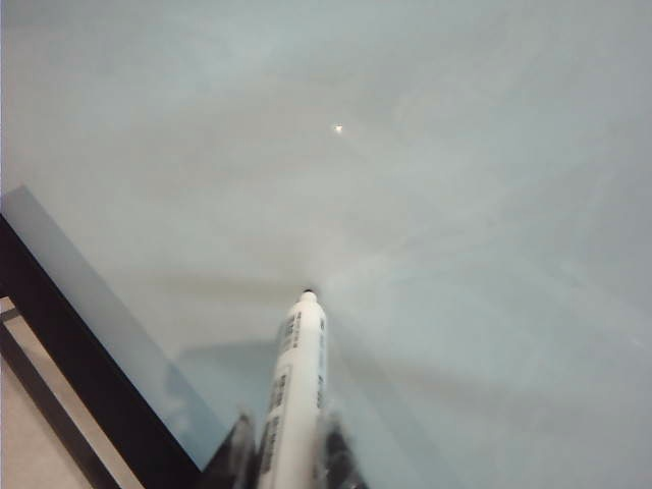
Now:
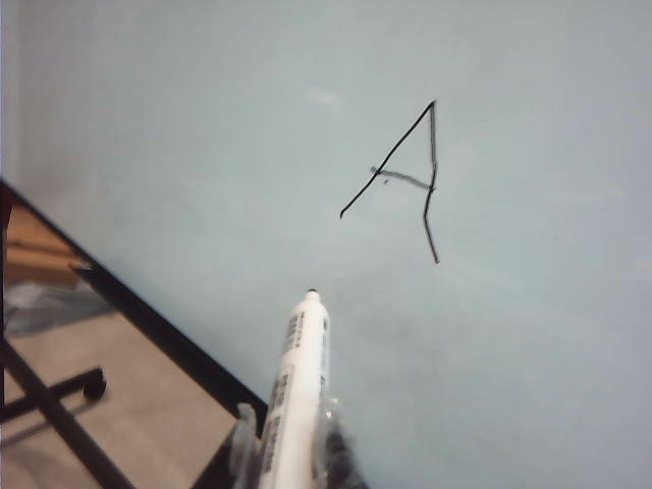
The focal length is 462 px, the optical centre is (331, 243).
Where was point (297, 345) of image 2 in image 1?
moved
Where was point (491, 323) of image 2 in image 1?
out of view
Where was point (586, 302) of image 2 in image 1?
out of view
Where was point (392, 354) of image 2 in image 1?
out of view
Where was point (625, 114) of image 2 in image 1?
out of view
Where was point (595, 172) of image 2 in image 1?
out of view
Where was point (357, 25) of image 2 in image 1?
out of view
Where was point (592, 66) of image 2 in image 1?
out of view
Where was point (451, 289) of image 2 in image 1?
out of view
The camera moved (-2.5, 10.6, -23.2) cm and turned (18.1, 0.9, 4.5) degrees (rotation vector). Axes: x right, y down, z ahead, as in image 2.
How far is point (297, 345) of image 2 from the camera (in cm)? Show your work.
Same point in image 1: it moved, so can't triangulate
Depth ≈ 12.9 cm
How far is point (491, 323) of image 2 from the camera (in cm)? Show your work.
Same point in image 1: out of view, so can't triangulate
Depth ≈ 34.5 cm
